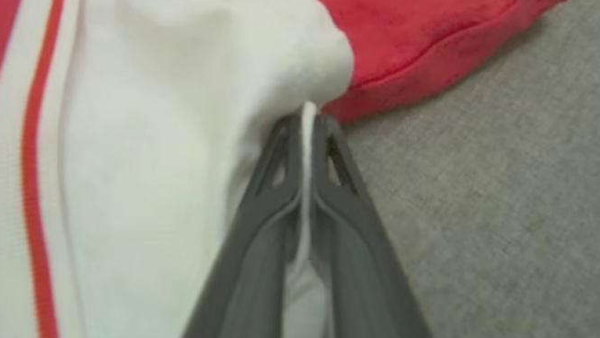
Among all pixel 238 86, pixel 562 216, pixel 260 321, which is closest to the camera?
pixel 260 321

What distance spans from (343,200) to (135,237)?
48 millimetres

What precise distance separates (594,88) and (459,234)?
0.070 m

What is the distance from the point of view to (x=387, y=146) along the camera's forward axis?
0.128 m

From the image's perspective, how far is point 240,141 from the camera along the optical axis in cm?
9.1

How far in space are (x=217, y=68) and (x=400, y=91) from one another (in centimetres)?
5.5

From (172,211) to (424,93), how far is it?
8.0 centimetres

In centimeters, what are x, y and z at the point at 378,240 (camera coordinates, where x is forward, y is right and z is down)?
(7.4, 1.3, 1.1)

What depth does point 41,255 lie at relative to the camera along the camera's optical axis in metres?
0.096

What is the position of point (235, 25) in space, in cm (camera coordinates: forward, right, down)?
(10.2, -1.5, -3.4)

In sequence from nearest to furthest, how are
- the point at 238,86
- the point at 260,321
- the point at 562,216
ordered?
the point at 260,321, the point at 238,86, the point at 562,216

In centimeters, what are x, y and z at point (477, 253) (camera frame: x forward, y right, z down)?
(11.1, 4.3, 2.0)

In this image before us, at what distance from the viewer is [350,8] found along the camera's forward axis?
0.427 ft

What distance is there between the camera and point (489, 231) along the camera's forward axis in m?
0.113

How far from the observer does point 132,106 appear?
0.365 feet

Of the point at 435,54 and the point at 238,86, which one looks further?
the point at 435,54

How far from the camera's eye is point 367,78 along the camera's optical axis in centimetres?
12.0

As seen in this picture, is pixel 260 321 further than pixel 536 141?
No

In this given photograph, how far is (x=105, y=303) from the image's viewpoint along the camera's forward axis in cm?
9.4

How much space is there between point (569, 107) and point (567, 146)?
0.050 ft

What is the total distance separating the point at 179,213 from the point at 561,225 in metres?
0.093

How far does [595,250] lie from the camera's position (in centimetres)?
11.0
